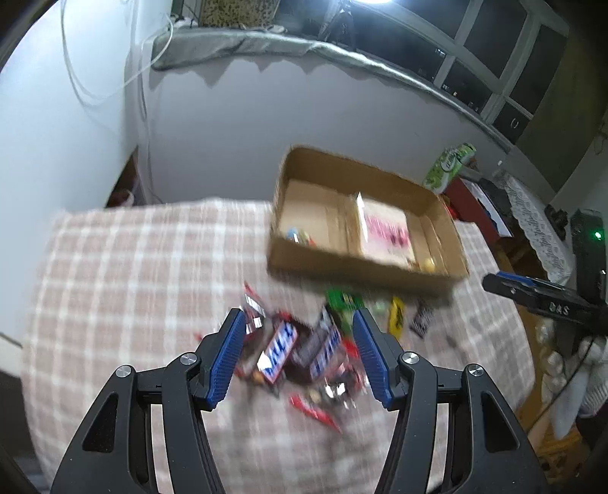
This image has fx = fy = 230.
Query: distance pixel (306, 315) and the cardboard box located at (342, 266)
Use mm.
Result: 63 millimeters.
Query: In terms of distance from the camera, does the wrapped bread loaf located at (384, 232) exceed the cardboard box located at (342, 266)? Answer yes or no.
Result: Yes.
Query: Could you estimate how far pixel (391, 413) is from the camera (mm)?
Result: 187 millimeters.
